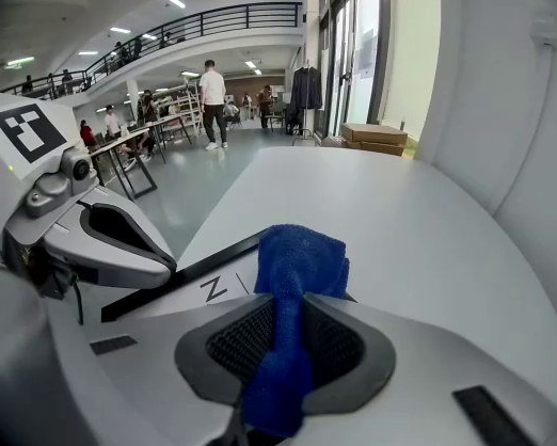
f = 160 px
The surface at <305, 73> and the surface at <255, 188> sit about 3.14 metres from each other.
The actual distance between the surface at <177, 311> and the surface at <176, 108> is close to 5.91 metres.
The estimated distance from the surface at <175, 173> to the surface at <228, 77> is 4.21 metres.
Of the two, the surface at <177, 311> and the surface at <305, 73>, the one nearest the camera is the surface at <177, 311>.
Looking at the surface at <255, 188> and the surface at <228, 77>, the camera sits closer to the surface at <255, 188>.
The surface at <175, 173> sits 2.32 metres from the camera.
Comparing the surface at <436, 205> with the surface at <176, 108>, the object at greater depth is the surface at <176, 108>.
